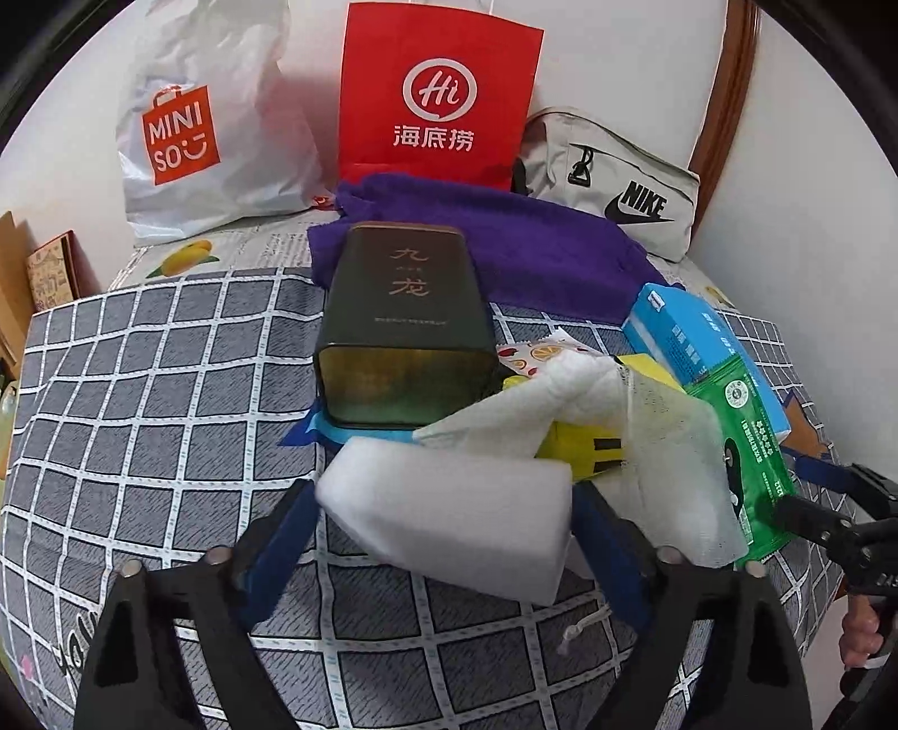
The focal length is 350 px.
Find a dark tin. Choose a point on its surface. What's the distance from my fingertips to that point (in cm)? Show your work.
Where the fingertips would meet: at (442, 480), depth: about 13.1 cm
Dark tin: at (403, 315), depth: about 14.7 cm
Forward = object depth - fingertip depth = 14.7 - 13.1 = 1.6 cm
Right of the fingertips: about -1.7 cm
Down from the fingertips: about -6.7 cm
Straight-line distance = sqrt(forward^2 + right^2 + down^2) = sqrt(1.6^2 + (-1.7)^2 + (-6.7)^2) = 7.1 cm
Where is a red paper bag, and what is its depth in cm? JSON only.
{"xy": [437, 94], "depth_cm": 28.8}
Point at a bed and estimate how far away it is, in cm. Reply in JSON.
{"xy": [168, 393], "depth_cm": 16.6}
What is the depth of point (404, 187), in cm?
36.3
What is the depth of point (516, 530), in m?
0.087
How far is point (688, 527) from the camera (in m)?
0.104
